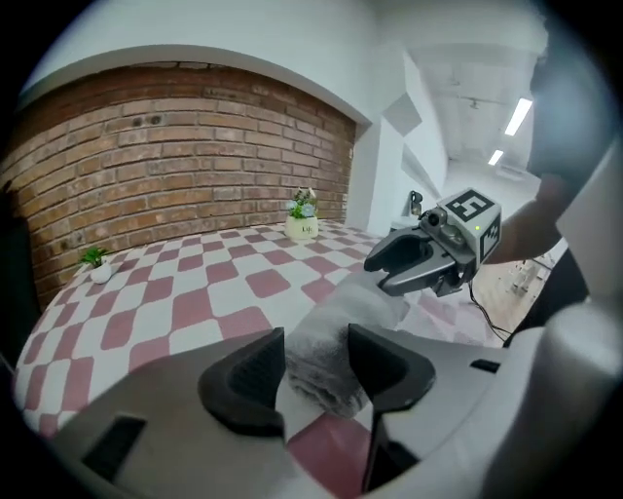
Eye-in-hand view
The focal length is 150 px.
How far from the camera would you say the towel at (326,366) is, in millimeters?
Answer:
94 millimetres.
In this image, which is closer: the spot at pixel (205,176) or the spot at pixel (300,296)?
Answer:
The spot at pixel (300,296).
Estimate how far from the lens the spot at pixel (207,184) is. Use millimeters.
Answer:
463 millimetres.
